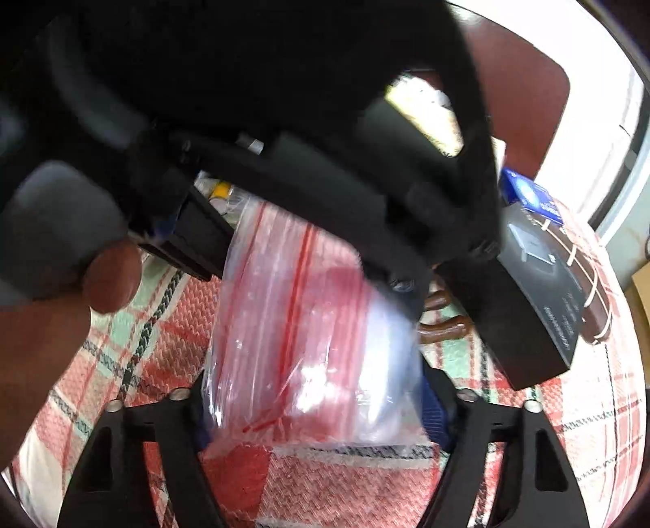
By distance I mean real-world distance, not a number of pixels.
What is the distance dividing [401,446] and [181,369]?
0.479 ft

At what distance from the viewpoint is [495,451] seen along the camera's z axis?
108mm

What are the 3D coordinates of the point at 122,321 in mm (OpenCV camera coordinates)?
(-161, 36, 150)

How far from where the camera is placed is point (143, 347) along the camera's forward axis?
14.2 cm

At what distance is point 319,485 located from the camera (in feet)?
0.339

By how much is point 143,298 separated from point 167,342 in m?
0.050

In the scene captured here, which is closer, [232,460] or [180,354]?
[232,460]

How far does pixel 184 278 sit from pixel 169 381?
0.084 meters

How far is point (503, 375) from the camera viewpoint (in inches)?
5.71

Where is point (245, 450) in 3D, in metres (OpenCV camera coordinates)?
(-0.044, 0.099, 0.113)

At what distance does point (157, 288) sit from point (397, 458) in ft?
0.693

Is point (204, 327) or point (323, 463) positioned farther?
point (204, 327)

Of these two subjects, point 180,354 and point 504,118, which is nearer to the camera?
point 180,354

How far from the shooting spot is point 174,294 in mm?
170

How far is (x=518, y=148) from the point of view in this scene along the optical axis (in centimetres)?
35.2

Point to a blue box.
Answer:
(532, 195)

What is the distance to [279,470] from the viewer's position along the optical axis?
10.7 cm

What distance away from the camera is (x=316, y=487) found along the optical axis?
0.336ft
